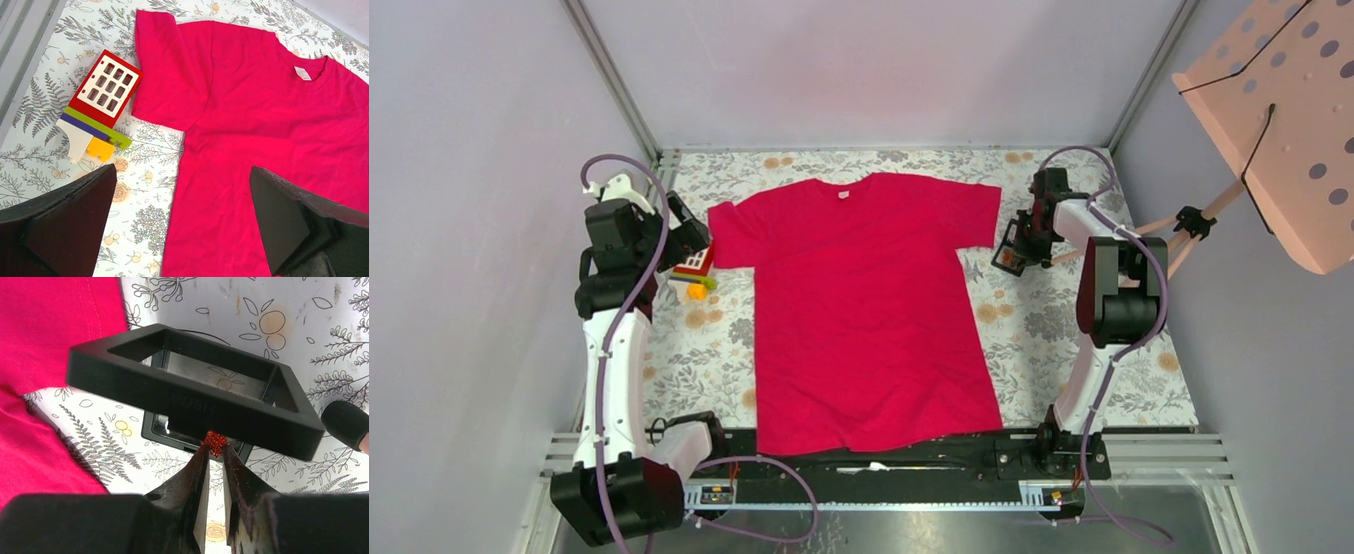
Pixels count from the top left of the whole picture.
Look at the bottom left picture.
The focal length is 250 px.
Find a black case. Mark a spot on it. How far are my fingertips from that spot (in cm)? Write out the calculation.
Where the fingertips would meet: pixel (216, 449), depth: about 14.9 cm
Black case: pixel (202, 404), depth: about 6.4 cm
Ahead = object depth - fingertip depth = 6.4 - 14.9 = -8.5 cm
Right of the fingertips: about -0.3 cm
Down from the fingertips: about -2.2 cm
Distance = sqrt(ahead^2 + right^2 + down^2) = sqrt((-8.5)^2 + (-0.3)^2 + (-2.2)^2) = 8.8 cm
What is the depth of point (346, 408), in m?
0.13
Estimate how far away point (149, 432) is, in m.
0.15
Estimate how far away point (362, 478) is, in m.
0.17
